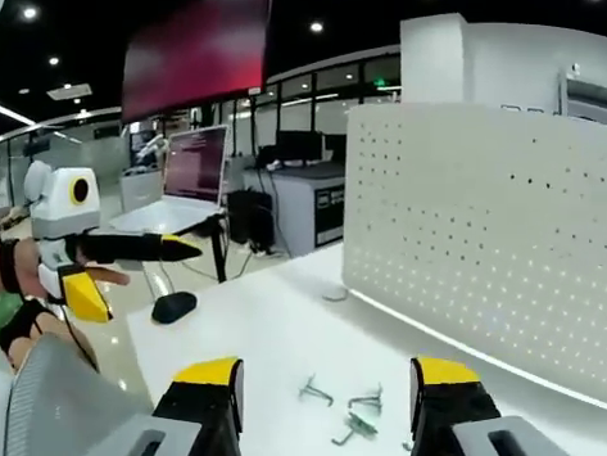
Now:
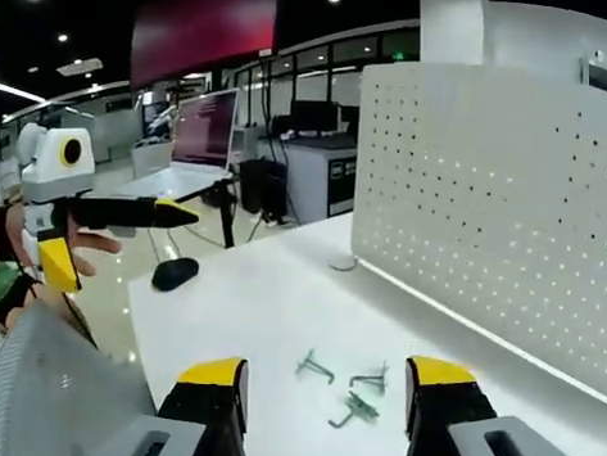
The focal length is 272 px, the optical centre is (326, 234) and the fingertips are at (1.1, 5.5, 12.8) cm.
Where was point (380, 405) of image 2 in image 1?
[378, 423]
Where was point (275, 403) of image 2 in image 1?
[280, 426]
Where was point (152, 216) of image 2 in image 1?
[159, 251]
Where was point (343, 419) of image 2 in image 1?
[344, 437]
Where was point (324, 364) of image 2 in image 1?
[323, 389]
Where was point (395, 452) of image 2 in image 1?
out of view
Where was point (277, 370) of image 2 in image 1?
[280, 395]
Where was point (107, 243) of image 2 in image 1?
[115, 276]
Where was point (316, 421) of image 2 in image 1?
[319, 440]
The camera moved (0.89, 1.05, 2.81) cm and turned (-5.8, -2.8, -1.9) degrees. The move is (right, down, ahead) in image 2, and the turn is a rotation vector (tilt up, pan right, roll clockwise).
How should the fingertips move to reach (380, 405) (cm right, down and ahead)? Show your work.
Match in image 1: (378, 423)
Lens distortion: too large to triangulate
Depth: about 25.7 cm
Right of the camera: about 6.1 cm
Down from the camera: about 19.2 cm
Offset = (right, down, depth) - fingertips = (6.1, 19.2, 25.7) - (1.1, 5.5, 12.8) = (5.0, 13.7, 12.9) cm
If I closed now, would that point be between the fingertips? no
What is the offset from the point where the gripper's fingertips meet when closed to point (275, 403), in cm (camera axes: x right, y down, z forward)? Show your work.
Match in image 1: (280, 426)
Lens distortion: too large to triangulate
Depth: about 25.5 cm
Right of the camera: about -5.6 cm
Down from the camera: about 18.8 cm
Offset = (right, down, depth) - fingertips = (-5.6, 18.8, 25.5) - (1.1, 5.5, 12.8) = (-6.7, 13.3, 12.7) cm
If I closed now, would that point be between the fingertips? no
